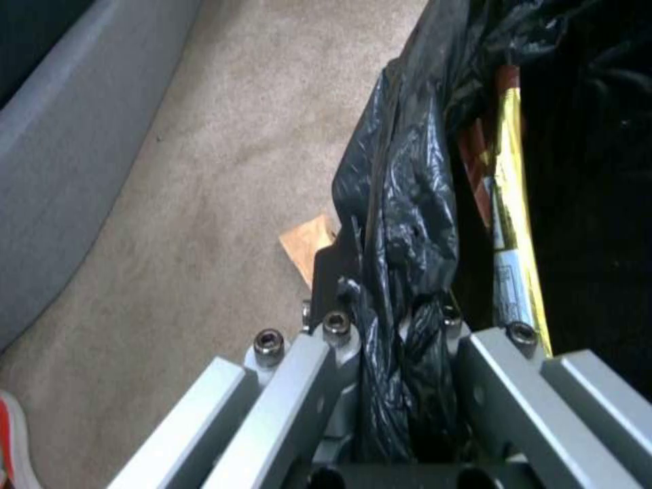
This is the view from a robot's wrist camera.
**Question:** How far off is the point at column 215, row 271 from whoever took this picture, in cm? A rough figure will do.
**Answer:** roughly 51 centimetres

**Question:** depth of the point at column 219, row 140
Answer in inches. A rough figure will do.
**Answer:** roughly 25 inches

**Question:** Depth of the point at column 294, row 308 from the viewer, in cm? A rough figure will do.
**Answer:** roughly 46 centimetres

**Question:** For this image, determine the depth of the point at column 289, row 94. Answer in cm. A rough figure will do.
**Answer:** roughly 67 centimetres

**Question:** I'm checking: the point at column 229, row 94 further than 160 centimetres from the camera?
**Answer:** nope

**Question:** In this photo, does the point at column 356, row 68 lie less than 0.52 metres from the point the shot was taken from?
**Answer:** nope

